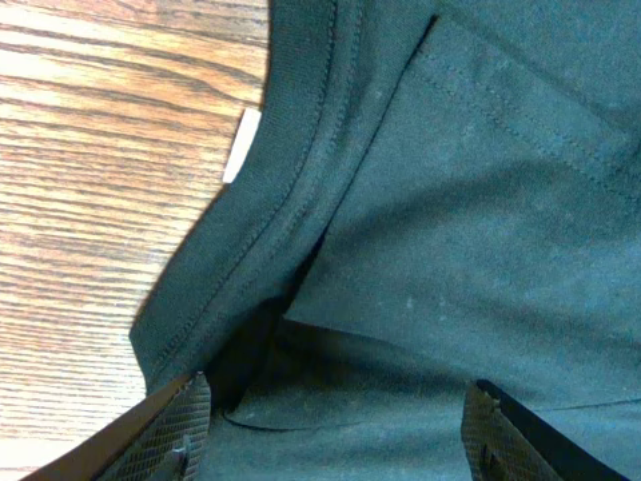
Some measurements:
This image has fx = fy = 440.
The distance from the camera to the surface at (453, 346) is 17.6 cm.
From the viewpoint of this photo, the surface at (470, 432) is 9.0 cm away.
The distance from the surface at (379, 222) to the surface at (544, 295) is 7.5 cm.
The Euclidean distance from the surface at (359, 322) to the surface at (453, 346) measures 4.1 cm.
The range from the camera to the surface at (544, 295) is 17.0 cm.
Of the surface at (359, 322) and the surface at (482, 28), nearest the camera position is the surface at (482, 28).
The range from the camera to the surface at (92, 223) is 15.4 cm.
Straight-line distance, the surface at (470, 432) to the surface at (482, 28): 12.4 cm.
